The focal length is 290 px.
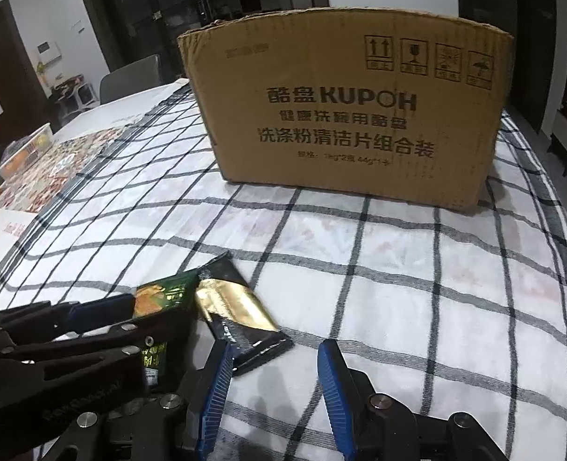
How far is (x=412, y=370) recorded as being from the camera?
133 mm

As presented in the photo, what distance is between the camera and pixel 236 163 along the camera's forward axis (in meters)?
0.257

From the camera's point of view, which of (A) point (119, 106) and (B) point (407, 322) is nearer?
(B) point (407, 322)

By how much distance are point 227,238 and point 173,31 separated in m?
1.884

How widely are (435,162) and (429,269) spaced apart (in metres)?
0.078

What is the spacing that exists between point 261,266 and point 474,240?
0.543 ft

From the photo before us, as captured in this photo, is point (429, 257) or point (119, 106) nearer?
point (429, 257)

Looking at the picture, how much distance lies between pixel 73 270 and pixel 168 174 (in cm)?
15.6

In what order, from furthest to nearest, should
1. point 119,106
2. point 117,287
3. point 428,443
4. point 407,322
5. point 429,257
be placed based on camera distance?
point 119,106
point 117,287
point 429,257
point 407,322
point 428,443

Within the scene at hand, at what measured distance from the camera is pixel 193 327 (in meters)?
0.173

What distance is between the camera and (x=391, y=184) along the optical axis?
0.712ft

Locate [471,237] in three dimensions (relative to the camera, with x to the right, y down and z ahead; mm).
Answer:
(146, 0, 191)

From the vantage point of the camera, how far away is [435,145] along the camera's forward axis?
0.581ft

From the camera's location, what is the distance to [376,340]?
150mm

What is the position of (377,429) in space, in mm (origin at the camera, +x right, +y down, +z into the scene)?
(28, 55, 64)

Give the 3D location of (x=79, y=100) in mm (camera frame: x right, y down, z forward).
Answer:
(-1545, -1077, 1653)

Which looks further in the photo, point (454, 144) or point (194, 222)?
point (194, 222)

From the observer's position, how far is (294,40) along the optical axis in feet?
0.516

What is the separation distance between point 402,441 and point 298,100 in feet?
0.660

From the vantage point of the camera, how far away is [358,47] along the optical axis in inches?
5.83

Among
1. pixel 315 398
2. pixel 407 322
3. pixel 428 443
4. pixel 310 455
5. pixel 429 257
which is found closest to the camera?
pixel 428 443

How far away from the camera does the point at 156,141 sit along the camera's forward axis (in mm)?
416

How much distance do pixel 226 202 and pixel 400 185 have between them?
0.500ft
